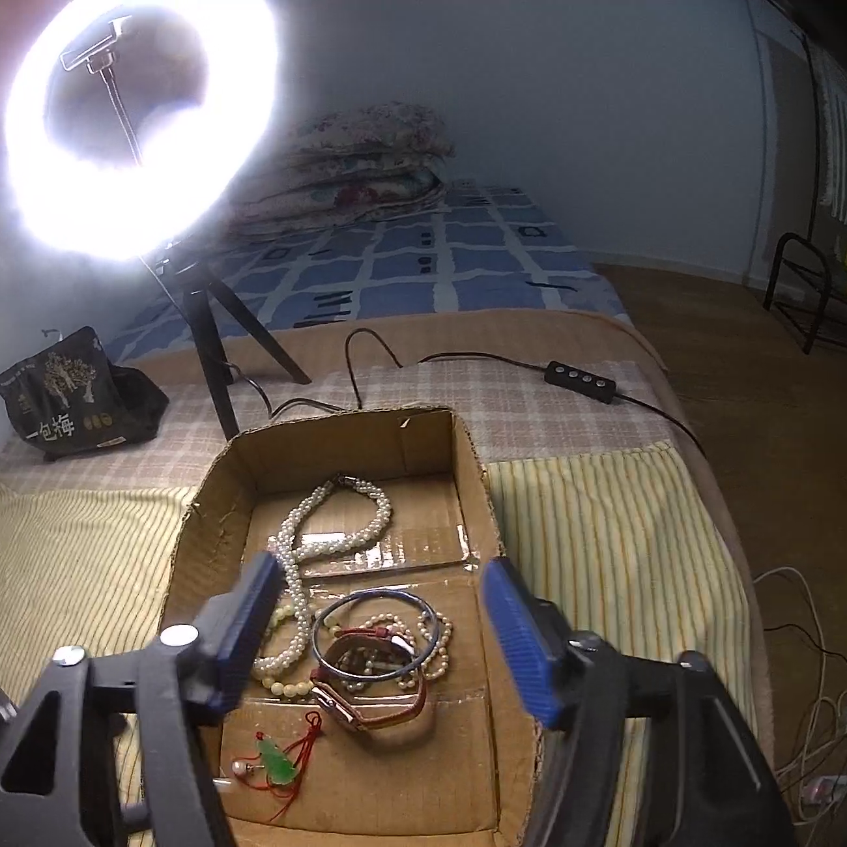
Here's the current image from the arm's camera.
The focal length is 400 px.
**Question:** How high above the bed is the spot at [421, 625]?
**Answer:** Approximately 0.0 inches

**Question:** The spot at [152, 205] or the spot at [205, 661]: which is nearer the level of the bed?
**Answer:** The spot at [205, 661]

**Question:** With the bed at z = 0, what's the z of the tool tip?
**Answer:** Approximately 4.2 inches

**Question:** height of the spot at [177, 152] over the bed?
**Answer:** Approximately 10.3 inches

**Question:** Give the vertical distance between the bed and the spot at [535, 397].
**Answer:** Approximately 0.0 inches

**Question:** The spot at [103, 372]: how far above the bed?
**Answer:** Approximately 3.7 inches

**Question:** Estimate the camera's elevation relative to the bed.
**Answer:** Approximately 8.8 inches

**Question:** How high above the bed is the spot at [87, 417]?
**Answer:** Approximately 2.0 inches

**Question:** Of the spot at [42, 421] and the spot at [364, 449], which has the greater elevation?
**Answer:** The spot at [42, 421]

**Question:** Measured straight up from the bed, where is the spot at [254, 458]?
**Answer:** Approximately 1.6 inches

